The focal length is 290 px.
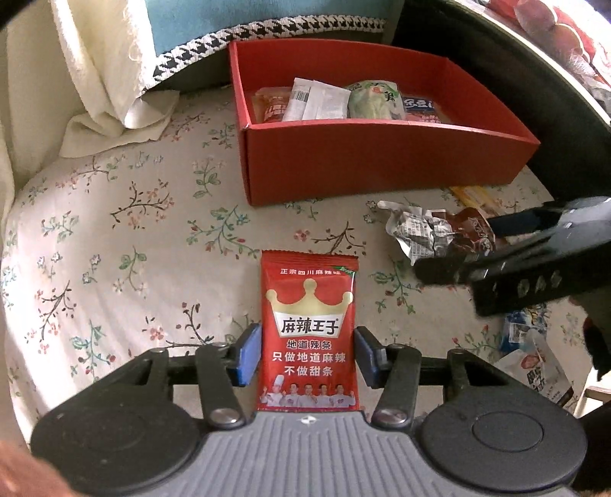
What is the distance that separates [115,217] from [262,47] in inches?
8.85

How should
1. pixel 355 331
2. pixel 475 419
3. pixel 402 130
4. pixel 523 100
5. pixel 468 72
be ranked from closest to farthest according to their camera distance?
pixel 475 419 < pixel 355 331 < pixel 402 130 < pixel 523 100 < pixel 468 72

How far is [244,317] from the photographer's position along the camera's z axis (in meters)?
0.17

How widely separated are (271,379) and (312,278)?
61 mm

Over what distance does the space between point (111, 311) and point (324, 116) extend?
0.23m

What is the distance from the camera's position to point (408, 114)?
257 mm

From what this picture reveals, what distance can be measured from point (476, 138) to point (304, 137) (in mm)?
143

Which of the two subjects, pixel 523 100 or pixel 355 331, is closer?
pixel 355 331

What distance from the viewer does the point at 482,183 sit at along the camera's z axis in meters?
0.25

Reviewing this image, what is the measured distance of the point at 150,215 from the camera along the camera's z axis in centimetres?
19.1

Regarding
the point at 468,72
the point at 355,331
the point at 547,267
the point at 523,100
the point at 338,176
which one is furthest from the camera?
the point at 468,72

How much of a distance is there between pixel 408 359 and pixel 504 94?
0.38 metres

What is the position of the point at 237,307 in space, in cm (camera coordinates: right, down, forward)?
(-4.4, 2.6, 17.2)

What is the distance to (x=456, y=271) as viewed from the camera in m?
0.14

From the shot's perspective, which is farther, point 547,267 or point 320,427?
point 547,267

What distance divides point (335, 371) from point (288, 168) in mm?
126

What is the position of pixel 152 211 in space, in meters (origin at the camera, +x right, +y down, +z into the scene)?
(-0.118, -0.041, 0.192)

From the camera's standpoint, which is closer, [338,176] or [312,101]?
[338,176]

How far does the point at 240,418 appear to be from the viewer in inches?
2.37

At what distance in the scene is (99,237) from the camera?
0.579 ft

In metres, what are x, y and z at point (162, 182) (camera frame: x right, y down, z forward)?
(-0.119, -0.068, 0.205)

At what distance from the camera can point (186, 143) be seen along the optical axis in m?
0.23

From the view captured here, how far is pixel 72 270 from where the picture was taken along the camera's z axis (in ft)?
0.53
